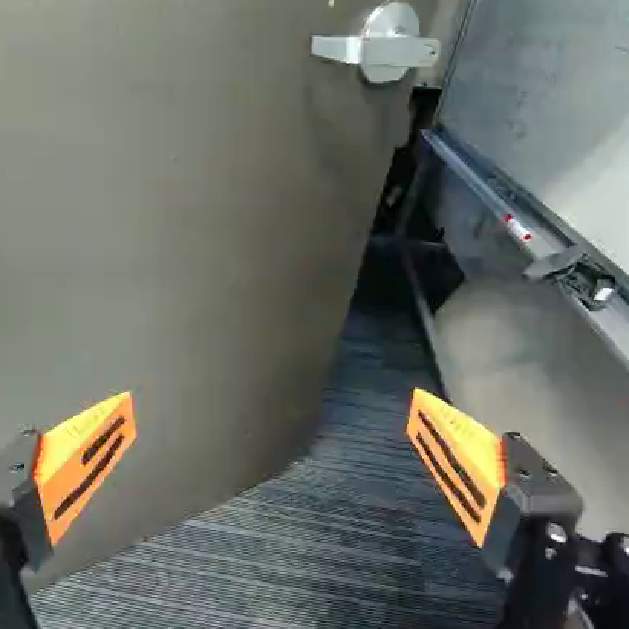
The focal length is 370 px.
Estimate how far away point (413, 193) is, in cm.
220.7
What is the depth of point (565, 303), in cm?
96.0
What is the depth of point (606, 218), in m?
0.708
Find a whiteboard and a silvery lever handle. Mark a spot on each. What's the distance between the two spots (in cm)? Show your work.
Whiteboard: pixel (596, 78), depth ≈ 77.4 cm
Silvery lever handle: pixel (389, 48), depth ≈ 39.1 cm
Gap across the image ≈ 63.0 cm
Depth gap = 77.4 - 39.1 = 38.3 cm
Total distance = √(gap across the image² + depth gap²) = √(63.0² + 38.3²) = 73.7 cm
